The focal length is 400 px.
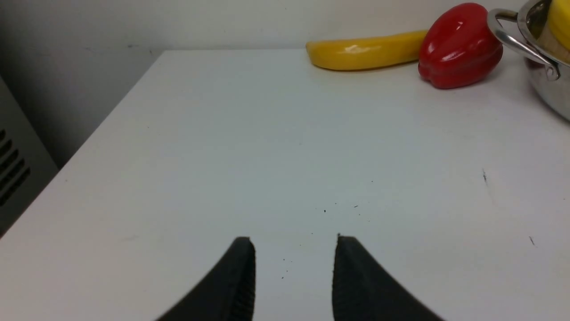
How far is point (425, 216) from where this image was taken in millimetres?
309

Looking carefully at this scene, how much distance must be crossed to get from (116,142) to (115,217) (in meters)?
0.108

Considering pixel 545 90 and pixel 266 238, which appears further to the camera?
pixel 545 90

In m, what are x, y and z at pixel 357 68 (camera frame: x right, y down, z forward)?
(0.087, -0.117, 0.486)

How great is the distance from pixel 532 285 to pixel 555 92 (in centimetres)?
20.1

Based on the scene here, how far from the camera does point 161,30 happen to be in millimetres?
556

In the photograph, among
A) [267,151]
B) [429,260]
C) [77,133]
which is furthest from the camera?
[77,133]

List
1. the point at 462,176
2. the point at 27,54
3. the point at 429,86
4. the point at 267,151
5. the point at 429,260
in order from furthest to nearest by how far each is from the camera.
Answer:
the point at 27,54
the point at 429,86
the point at 267,151
the point at 462,176
the point at 429,260

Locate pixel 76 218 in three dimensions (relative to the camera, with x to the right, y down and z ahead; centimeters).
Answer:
(-16.9, 4.3, 32.8)

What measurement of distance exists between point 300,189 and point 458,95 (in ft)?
0.740

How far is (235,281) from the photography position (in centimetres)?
8.8

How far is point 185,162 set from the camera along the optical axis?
1.231ft

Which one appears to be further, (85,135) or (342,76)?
(85,135)

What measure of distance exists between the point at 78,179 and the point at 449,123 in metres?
0.355

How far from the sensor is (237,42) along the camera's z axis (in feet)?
1.824

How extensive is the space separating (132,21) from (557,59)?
499mm

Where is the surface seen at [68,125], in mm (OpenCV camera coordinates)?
(-370, -67, 689)

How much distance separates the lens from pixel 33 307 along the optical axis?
267mm

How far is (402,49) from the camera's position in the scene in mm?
479

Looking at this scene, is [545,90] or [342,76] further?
[342,76]

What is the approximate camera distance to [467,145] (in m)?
0.373

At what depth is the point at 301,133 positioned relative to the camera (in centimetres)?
40.2

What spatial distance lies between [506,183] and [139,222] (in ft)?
0.984
